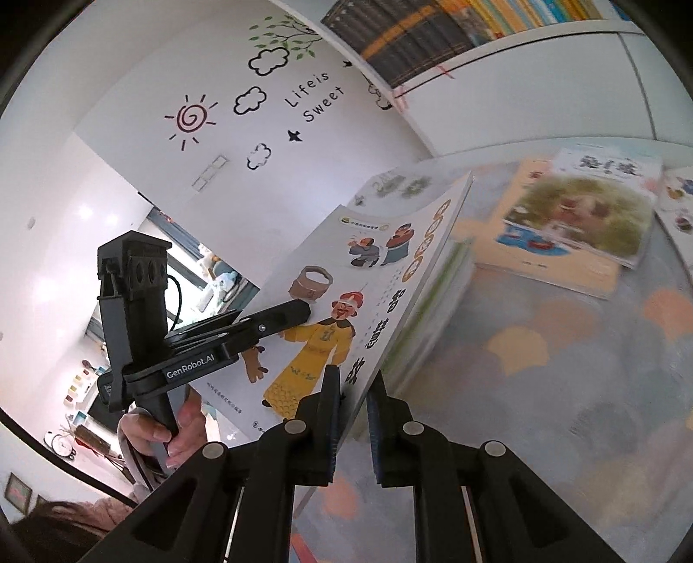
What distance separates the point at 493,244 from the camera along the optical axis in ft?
0.82

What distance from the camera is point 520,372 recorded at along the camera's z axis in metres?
0.17

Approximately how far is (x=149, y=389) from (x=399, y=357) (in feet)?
0.67

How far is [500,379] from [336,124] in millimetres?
1794

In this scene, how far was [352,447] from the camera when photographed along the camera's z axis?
236 millimetres

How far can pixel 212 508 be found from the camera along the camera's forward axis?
0.05 m

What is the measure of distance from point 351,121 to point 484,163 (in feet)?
4.97

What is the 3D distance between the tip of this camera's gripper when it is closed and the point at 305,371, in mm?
55

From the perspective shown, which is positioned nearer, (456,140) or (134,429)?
(134,429)

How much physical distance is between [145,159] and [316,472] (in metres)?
1.68

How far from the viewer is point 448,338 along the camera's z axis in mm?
238

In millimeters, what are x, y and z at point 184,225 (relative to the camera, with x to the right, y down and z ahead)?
(-893, -426, 1221)

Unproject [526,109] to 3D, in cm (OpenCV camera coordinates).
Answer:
(29.5, -32.2, 27.7)

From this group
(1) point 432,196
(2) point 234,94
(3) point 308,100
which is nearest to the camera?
(1) point 432,196

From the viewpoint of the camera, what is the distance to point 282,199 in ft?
4.72

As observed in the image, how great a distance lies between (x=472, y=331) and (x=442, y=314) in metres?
0.04

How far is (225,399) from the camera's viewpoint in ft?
0.59

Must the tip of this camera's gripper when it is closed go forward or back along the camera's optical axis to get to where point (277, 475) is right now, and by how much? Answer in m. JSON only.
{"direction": "back", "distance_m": 0.071}

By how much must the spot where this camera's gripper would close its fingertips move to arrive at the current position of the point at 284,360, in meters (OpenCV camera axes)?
(-0.047, 0.004, 0.056)

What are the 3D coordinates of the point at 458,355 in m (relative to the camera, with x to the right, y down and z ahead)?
(0.097, 0.045, 0.219)

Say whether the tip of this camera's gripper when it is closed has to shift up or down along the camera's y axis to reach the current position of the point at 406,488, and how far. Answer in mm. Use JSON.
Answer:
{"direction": "down", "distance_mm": 112}

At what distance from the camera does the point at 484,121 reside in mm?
360

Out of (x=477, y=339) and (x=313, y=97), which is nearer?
(x=477, y=339)

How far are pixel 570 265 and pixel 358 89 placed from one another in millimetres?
1994

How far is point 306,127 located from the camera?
4.565 feet

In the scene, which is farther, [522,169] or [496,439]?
[522,169]

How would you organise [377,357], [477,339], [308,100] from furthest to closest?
[308,100]
[477,339]
[377,357]
